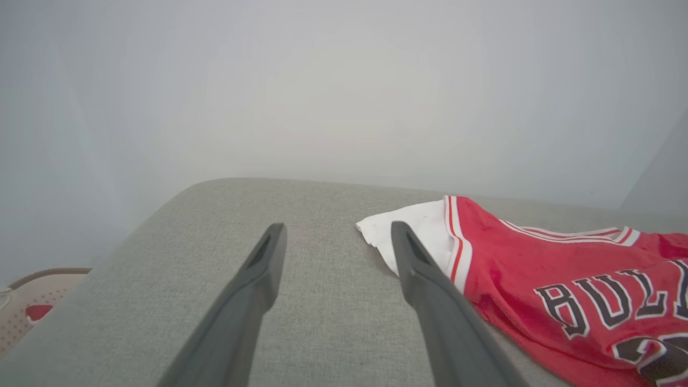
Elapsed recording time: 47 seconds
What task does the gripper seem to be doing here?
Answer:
Handling or folding a jersey
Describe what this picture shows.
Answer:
Two dark gripper fingers reach over a grey surface where a red Bulls jersey with white and black trim lies, with a plain pale wall behind and part of a perforated basket at the left.
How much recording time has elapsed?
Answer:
The elapsed recording time is 47 seconds.
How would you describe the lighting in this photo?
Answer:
Soft, even and slightly hazy
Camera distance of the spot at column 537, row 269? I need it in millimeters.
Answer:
~249 millimeters
